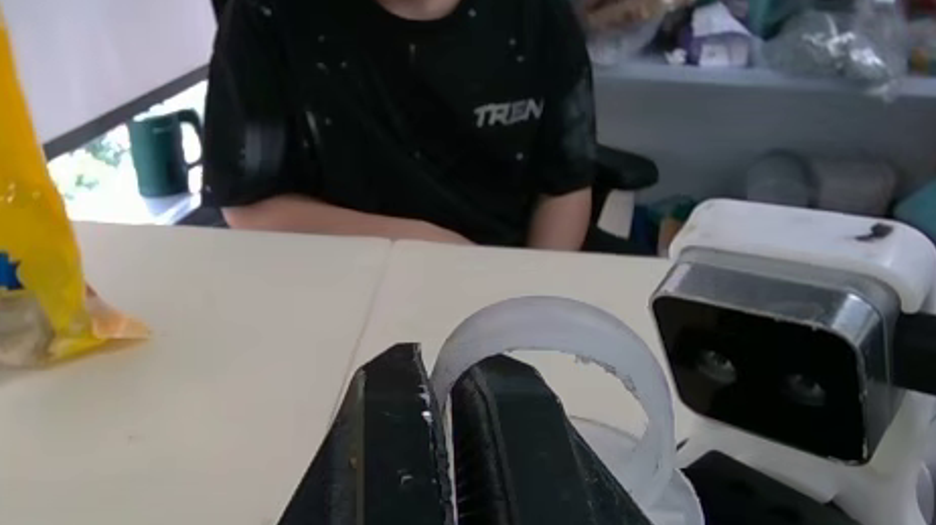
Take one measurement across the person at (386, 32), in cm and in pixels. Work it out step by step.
True size ≈ 41.7 cm
Endpoints: (217, 29), (584, 37)
Apparent size = sqrt((584 - 217)^2 + (37 - 29)^2) = 367 px
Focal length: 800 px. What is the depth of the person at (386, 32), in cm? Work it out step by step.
Distance = focal length * true size / apparent size = 800 * 41.7 / 367 = 90.9 cm
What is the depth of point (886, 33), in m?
1.29
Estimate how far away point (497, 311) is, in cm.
9.6
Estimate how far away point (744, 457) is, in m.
0.17
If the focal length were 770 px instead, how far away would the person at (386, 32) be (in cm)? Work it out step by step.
Distance = focal length * true size / apparent size = 770 * 41.7 / 367 = 87.5 cm
